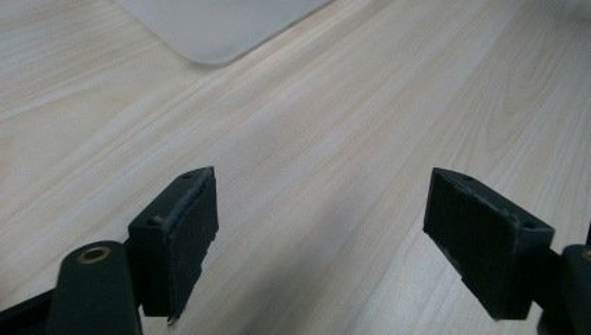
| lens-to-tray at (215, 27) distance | 19.8 cm |
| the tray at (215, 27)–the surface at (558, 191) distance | 24.1 cm |
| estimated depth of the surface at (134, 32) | 18.5 cm |
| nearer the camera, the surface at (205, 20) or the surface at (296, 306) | the surface at (296, 306) |
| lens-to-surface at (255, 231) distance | 14.1 cm |
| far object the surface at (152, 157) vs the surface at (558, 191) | the surface at (558, 191) |
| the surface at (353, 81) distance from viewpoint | 20.0 cm |
